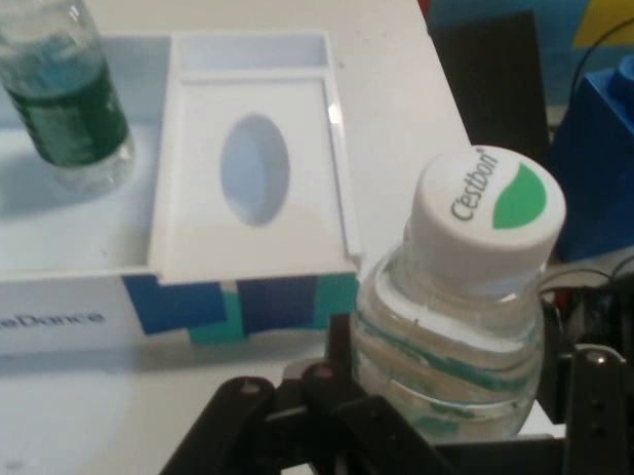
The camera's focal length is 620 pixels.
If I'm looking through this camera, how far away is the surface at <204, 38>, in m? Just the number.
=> 0.423
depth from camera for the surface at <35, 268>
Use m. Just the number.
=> 0.394
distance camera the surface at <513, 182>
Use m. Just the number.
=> 0.139
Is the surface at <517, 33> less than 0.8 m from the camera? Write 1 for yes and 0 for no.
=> 0
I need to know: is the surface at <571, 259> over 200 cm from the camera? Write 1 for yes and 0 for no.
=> 0
